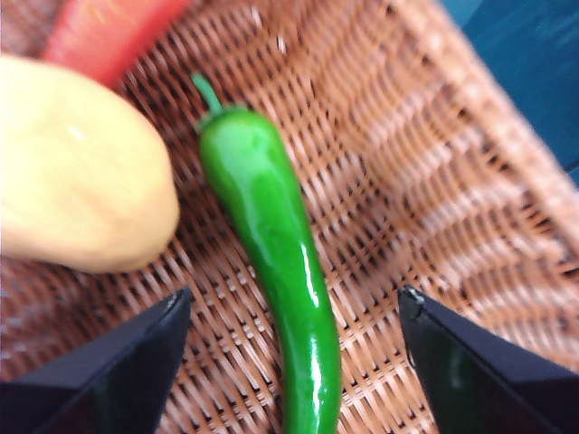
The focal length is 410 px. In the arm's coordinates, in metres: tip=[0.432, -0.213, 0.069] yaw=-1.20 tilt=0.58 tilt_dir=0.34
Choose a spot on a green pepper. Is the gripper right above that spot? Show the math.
Green pepper: at (276, 272)
Spot straight below the gripper: (295, 301)
Error right in the image ≈ -0.007 m
Error up in the image ≈ 0.010 m
Image right, in the arm's axes = (cos(yaw), sin(yaw)) = (cos(-1.20), sin(-1.20)) = (0.362, -0.932)
Image up, in the arm's axes = (-sin(yaw), cos(yaw)) = (0.932, 0.362)
Move = error right × image right + error up × image up = -0.007 × (0.362, -0.932) + 0.010 × (0.932, 0.362) = (0.007, 0.010) m
Target = tip + move = (0.432, -0.213) + (0.007, 0.010) = (0.439, -0.203) m
Distance to move = √(0.007² + 0.010²) = 0.012 m
Lined up (within 0.02 m)? 0.012 < 0.02, so yes
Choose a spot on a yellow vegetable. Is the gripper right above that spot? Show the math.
Yellow vegetable: at (77, 173)
Spot straight below the gripper: (295, 301)
Error right in the image ≈ -0.067 m
Error up in the image ≈ 0.038 m
Image right, in the arm's axes = (cos(yaw), sin(yaw)) = (cos(-1.20), sin(-1.20)) = (0.362, -0.932)
Image up, in the arm's axes = (-sin(yaw), cos(yaw)) = (0.932, 0.362)
Move = error right × image right + error up × image up = -0.067 × (0.362, -0.932) + 0.038 × (0.932, 0.362) = (0.011, 0.076) m
Target = tip + move = (0.432, -0.213) + (0.011, 0.076) = (0.443, -0.137) m
Distance to move = √(0.011² + 0.076²) = 0.077 m
Lined up (within 0.02 m)? 0.077 ≥ 0.02, so no
